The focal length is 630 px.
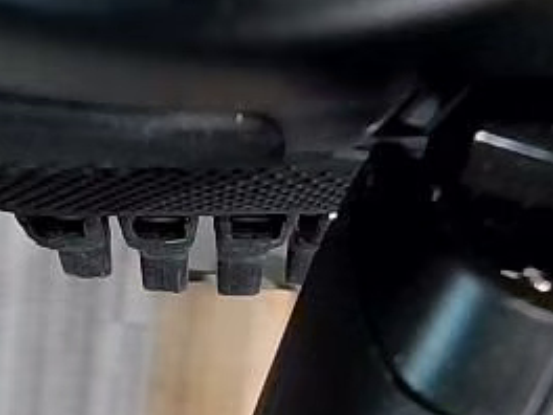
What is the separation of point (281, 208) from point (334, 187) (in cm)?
1.1

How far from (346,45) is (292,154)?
0.063ft

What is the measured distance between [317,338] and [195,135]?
0.025 meters

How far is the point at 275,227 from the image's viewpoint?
0.483ft

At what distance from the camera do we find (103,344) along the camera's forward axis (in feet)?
2.628

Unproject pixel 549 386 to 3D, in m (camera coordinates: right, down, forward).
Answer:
(0.025, 0.017, 0.059)

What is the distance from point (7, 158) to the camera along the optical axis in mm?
70

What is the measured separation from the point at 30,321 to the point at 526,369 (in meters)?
0.733

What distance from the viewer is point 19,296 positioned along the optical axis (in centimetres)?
70.1

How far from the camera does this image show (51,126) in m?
0.063

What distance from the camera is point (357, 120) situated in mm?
64

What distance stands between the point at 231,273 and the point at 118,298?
67.4 cm

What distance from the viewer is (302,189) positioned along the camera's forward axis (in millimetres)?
98

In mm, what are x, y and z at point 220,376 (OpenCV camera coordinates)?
(-67, 209, 761)

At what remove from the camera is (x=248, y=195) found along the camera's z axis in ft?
0.319

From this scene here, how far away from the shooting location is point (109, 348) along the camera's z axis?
0.812 m

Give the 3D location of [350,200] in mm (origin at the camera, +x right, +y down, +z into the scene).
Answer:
(9, 0, 77)
